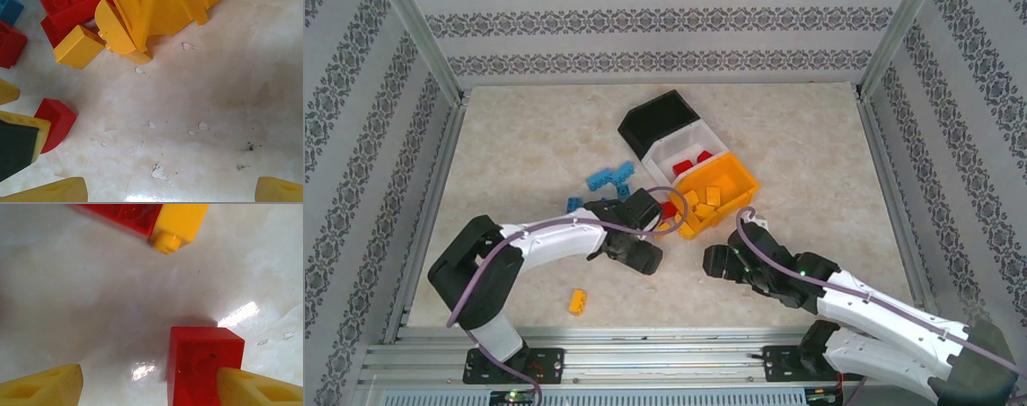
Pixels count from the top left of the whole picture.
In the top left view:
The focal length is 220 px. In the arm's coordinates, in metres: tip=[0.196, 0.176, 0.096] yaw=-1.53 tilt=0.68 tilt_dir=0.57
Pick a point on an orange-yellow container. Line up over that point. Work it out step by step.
Orange-yellow container: pixel (170, 1)
Going straight down, the gripper lands at: (211, 162)
Offset right in the image ≈ -0.013 m
Offset up in the image ≈ 0.111 m
Image right, in the arm's axes = (cos(yaw), sin(yaw)) = (cos(-1.53), sin(-1.53)) = (0.041, -0.999)
Image up, in the arm's axes = (-sin(yaw), cos(yaw)) = (0.999, 0.041)
Move = offset right · image right + offset up · image up = -0.013 · (0.041, -0.999) + 0.111 · (0.999, 0.041) = (0.110, 0.018) m
Target = tip + move = (0.196, 0.176) + (0.110, 0.018) = (0.306, 0.194) m
Length of the move = √(0.110² + 0.018²) = 0.111 m
Already lined up (within 0.02 m)? 0.111 ≥ 0.02, so no
